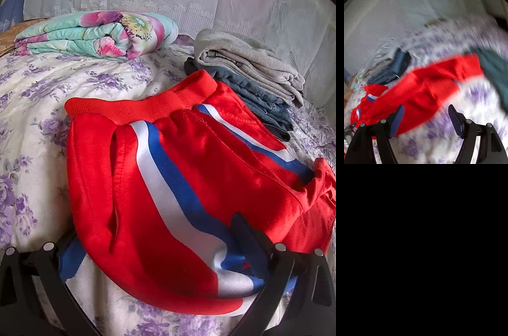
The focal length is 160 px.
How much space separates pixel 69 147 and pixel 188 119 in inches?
4.60

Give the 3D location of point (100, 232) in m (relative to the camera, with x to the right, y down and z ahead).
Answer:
(-0.033, 0.032, 0.069)

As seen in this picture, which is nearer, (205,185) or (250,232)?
(250,232)

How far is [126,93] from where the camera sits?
170 millimetres

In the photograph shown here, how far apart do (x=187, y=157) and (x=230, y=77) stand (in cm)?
18.2

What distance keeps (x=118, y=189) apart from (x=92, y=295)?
0.234 ft

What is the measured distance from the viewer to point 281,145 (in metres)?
0.236

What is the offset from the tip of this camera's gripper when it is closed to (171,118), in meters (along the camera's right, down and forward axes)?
(0.007, -0.089, 0.032)

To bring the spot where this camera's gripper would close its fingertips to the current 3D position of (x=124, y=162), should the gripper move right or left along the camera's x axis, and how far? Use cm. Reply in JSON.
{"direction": "left", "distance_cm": 2.8}

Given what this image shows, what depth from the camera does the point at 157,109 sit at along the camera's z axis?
0.164 metres

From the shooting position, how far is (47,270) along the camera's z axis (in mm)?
44

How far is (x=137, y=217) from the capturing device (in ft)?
0.321

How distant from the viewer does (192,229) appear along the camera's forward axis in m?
0.097

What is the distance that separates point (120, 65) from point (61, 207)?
226mm

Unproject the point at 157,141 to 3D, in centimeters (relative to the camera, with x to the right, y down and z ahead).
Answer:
(-1.0, -2.4, 14.3)

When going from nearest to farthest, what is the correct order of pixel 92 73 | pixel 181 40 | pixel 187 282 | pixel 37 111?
pixel 187 282 → pixel 37 111 → pixel 92 73 → pixel 181 40

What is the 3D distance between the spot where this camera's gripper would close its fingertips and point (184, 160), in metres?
0.047

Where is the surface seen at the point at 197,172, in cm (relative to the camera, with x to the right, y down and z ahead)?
(2.5, 0.4, 13.5)

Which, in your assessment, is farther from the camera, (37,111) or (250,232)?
(37,111)

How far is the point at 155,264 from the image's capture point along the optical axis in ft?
0.251

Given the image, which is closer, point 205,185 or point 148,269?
point 148,269

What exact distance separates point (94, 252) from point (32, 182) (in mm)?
63

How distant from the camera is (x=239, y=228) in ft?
0.296

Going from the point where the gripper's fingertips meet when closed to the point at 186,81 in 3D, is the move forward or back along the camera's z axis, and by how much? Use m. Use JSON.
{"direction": "forward", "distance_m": 0.084}

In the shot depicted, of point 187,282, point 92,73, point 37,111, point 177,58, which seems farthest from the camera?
point 177,58

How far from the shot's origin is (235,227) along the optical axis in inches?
3.77

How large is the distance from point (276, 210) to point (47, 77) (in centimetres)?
31.4
